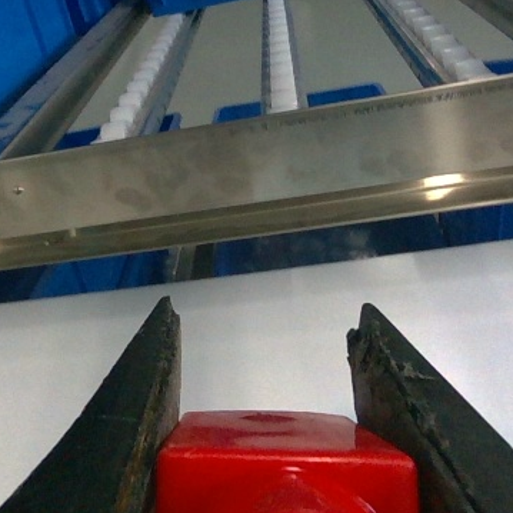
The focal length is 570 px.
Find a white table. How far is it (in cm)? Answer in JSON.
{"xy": [457, 307], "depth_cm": 45.1}
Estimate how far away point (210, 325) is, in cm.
49.1
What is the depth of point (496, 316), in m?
0.438
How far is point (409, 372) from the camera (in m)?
0.077
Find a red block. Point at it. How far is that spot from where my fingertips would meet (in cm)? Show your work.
Where the fingertips would meet: pixel (265, 317), depth ≈ 10.1 cm
Red block: pixel (289, 462), depth ≈ 7.0 cm
Ahead = object depth - fingertip depth = 7.0 - 10.1 = -3.1 cm
Right of the fingertips ≈ 0.0 cm
Down from the fingertips ≈ 1.1 cm
Straight-line distance = √(ahead² + right² + down²) = √((-3.1)² + 0.0² + 1.1²) = 3.3 cm
